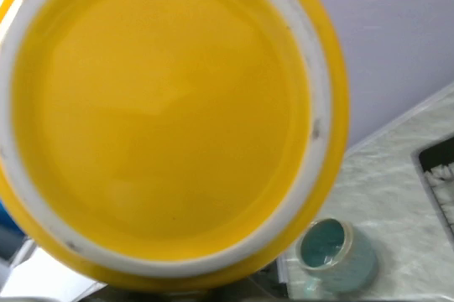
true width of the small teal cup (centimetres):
10.4
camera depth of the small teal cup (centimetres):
46.4
